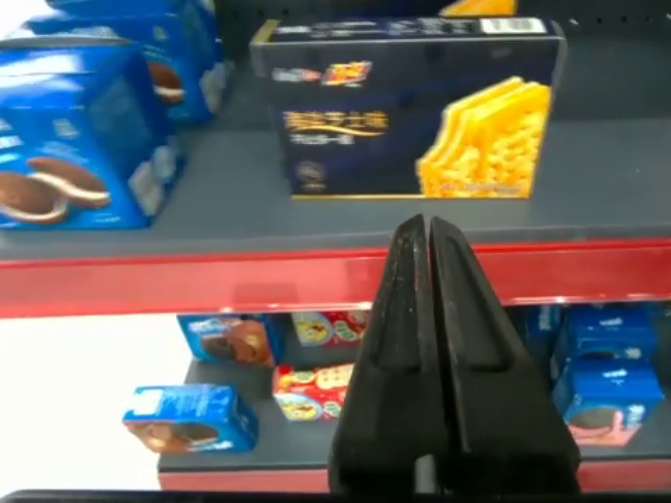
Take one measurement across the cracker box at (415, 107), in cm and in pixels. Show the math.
Real size ~ 14.8 cm
Edges: (270, 107), (550, 107)
Size in pixels = 550 - 270 = 280 px
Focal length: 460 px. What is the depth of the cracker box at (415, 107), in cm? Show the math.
Distance = focal length * real size / size in pixels = 460 * 14.8 / 280 = 24.3 cm
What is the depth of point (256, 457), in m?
0.564
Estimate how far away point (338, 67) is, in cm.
22.7
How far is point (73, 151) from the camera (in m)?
0.233
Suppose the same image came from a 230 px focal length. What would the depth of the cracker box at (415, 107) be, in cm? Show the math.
Distance = focal length * real size / size in pixels = 230 * 14.8 / 280 = 12.2 cm
